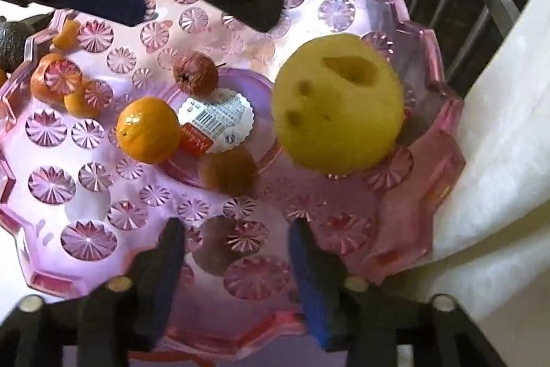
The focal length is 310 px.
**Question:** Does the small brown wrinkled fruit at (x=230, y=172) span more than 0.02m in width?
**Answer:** yep

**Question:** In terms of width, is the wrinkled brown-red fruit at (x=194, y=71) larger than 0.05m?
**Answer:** nope

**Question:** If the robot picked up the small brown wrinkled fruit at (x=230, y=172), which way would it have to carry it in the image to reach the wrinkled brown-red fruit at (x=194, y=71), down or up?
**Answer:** up

